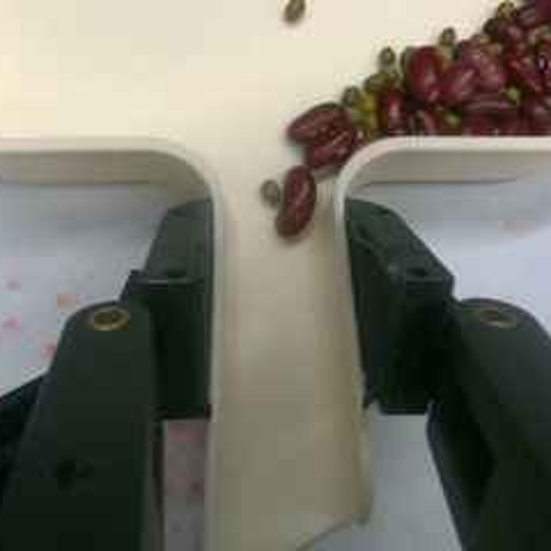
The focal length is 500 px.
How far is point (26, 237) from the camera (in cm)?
11.5
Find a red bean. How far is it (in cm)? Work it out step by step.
Position in the image: (297, 200)
Edge pixels: (290, 236), (304, 166)
Size in the image = sqrt((304 - 290)^2 + (236 - 166)^2) = 71 px
Actual size ≈ 1.5 cm
Depth = focal length * actual size / size in the image = 500 * 1.5 / 71 = 10.6 cm
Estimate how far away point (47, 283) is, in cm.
11.1
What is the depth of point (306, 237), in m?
0.105
